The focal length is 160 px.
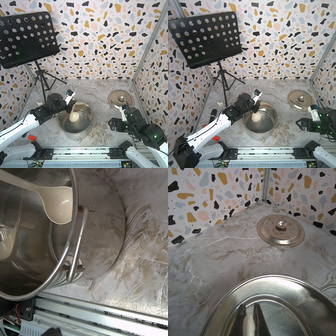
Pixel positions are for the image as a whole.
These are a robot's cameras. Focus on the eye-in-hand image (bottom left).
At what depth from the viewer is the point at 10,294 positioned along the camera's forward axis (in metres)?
0.321

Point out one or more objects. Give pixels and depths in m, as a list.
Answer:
- cream spoon (58, 202): 0.385 m
- large steel pot (99, 218): 0.275 m

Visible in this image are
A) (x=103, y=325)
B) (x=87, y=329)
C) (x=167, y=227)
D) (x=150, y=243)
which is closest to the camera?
(x=167, y=227)

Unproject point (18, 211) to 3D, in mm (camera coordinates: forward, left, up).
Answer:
(445, 140, 89)

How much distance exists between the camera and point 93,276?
38.7cm

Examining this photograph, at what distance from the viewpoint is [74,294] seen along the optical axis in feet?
1.523

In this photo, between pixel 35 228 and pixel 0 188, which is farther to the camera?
pixel 35 228

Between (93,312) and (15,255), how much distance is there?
0.207 meters

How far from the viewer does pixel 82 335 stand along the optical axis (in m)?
0.441

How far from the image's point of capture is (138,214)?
0.347m

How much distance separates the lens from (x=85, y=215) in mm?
228

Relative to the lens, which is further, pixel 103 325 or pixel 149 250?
pixel 103 325

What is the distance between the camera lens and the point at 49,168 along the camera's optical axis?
403 mm

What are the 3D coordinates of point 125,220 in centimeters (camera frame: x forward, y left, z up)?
(36.1, -9.3, 6.7)

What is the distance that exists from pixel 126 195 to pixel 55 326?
1.230ft

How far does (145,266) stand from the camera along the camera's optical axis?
0.334 metres

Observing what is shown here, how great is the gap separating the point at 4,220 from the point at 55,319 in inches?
10.41

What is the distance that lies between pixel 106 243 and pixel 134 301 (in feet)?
0.465
